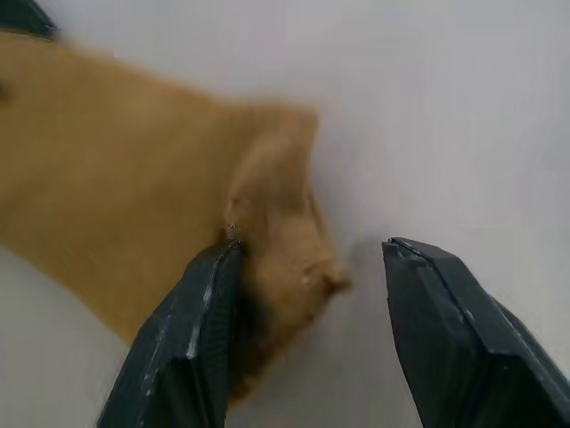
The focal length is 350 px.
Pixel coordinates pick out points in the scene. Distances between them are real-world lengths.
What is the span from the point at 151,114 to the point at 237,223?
5.8 cm

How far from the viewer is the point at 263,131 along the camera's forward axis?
112mm

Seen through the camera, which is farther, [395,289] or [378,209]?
[378,209]

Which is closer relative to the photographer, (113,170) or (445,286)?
(445,286)

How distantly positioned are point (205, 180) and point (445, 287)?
72mm

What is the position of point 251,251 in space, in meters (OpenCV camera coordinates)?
(-0.007, 0.010, 0.093)

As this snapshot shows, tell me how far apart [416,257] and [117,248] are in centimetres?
8.1

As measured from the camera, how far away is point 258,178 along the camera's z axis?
101mm

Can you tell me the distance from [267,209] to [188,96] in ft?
0.195

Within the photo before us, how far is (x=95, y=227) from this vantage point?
103 millimetres

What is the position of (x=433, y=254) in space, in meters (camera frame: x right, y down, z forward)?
(0.035, 0.009, 0.080)

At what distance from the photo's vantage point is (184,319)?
0.215 ft

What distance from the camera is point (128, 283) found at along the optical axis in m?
0.097

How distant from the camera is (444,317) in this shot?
0.211ft

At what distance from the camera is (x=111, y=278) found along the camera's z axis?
0.097 m

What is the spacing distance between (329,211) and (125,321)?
6.6 cm

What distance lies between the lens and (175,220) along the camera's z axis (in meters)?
0.104

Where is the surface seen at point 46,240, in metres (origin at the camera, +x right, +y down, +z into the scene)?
(-0.069, 0.008, 0.102)

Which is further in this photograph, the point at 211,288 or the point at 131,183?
the point at 131,183

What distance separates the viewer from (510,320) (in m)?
0.062

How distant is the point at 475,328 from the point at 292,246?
0.046 metres
